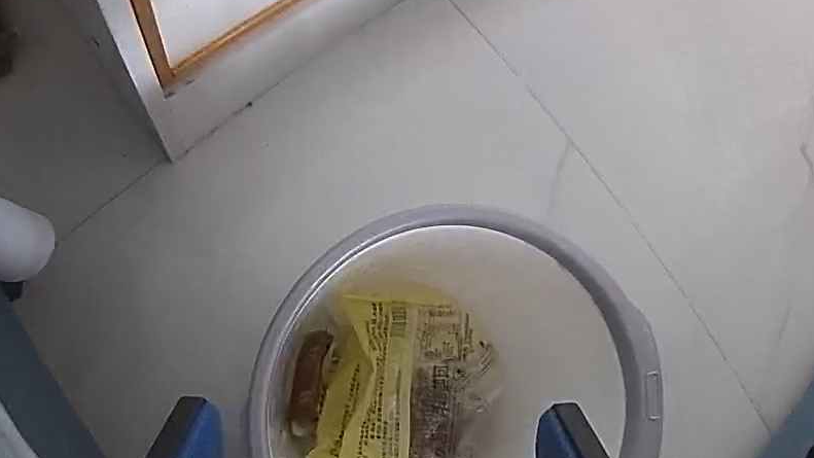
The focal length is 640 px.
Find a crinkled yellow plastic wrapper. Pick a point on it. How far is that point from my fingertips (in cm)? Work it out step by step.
Where the fingertips would meet: pixel (372, 424), depth ≈ 13.1 cm
Crinkled yellow plastic wrapper: pixel (413, 373), depth ≈ 44.9 cm
Ahead = object depth − fingertip depth = 44.9 − 13.1 = 31.8 cm
Right of the fingertips ≈ 2.9 cm
Down from the fingertips ≈ 4.7 cm
Total distance = √(ahead² + right² + down²) = √(31.8² + 2.9² + 4.7²) = 32.3 cm
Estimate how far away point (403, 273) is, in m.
0.433
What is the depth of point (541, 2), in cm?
59.0
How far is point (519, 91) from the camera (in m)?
0.568
